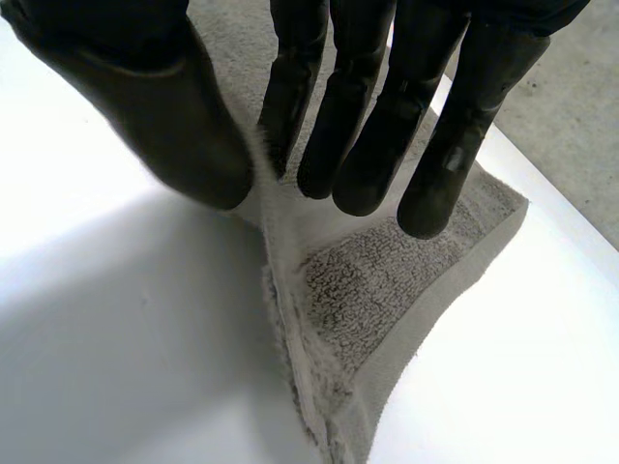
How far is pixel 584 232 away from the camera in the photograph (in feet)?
1.79

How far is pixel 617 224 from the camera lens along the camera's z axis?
56.6 centimetres

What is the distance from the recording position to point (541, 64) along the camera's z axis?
0.57m

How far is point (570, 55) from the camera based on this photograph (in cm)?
54.3

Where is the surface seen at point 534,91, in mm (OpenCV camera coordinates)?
(351, -212, 581)

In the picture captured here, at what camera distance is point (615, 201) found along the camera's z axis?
559 mm

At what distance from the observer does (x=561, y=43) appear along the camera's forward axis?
1.790 feet

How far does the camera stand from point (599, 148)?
1.816ft

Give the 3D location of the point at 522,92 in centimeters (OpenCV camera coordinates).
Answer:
(33.8, -21.3, 59.0)

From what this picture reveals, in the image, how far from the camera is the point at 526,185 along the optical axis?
0.54m

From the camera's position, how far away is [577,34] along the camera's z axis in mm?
531

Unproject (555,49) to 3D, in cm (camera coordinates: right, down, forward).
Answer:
(36.5, -26.2, 55.1)
